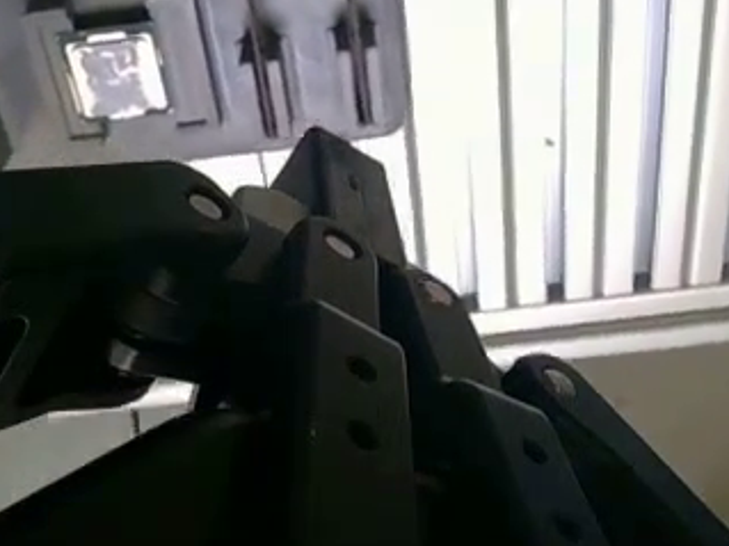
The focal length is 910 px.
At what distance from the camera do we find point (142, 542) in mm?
70

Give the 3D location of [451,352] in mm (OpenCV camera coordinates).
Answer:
(10, 10, 111)

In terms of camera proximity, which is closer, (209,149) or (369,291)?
(369,291)

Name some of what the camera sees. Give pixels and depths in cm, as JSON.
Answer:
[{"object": "small square processor chip", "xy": [119, 71], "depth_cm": 32.7}]

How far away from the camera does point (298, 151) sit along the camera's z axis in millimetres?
155

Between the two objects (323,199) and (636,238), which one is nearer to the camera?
(323,199)

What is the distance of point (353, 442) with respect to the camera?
82 mm

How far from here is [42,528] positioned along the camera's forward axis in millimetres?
67

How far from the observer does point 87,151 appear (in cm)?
35.7

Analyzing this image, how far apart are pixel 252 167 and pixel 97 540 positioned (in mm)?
315

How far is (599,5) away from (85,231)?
29.3 cm

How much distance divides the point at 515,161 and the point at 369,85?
8.3 centimetres

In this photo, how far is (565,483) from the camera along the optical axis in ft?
0.298

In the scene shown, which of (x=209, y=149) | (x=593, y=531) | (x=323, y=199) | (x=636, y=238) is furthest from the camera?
(x=636, y=238)

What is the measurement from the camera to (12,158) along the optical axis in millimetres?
358

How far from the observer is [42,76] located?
1.079 ft

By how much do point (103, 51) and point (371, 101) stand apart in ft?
0.328

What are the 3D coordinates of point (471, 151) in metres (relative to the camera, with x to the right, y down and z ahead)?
(0.044, -0.051, 0.378)
